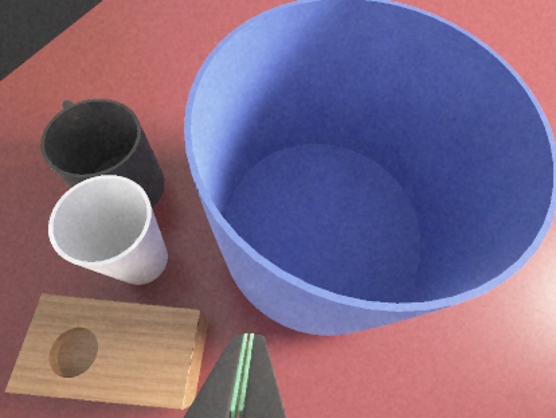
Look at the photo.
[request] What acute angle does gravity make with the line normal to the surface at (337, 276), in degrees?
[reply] 0°
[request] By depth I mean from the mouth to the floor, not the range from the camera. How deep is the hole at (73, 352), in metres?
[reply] 0.014 meters
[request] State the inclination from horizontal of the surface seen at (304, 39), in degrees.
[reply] 89°
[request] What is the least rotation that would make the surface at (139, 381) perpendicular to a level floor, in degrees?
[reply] 90°
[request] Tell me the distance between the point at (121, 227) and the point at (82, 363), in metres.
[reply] 0.118 meters
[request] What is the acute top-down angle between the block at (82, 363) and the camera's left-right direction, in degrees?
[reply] 5°
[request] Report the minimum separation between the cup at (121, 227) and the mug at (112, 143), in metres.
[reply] 0.012 meters
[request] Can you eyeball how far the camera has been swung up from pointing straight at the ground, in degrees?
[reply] 24°
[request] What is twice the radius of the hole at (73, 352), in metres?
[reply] 0.035 meters
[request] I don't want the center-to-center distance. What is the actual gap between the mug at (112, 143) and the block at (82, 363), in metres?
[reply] 0.088 meters
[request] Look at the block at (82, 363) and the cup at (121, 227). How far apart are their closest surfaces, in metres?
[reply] 0.019 meters
